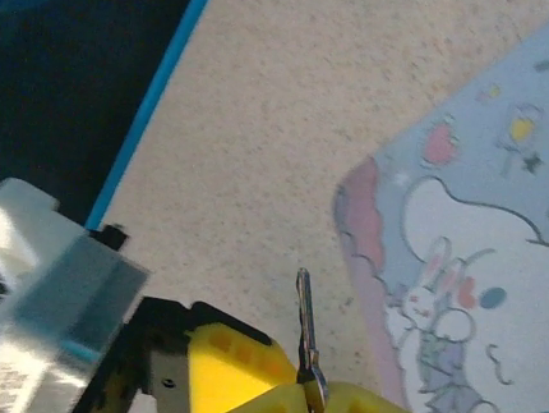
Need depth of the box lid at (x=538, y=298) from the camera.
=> Around 126 millimetres.
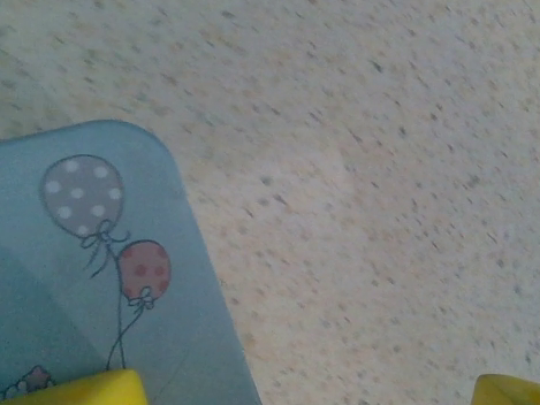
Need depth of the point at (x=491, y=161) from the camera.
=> Around 225 millimetres.
